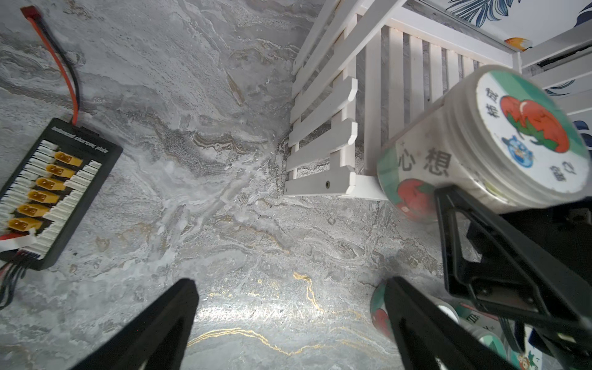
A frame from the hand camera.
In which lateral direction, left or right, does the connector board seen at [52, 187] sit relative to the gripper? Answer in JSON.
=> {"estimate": "left"}
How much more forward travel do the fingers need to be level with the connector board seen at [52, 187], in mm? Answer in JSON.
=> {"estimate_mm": 126}
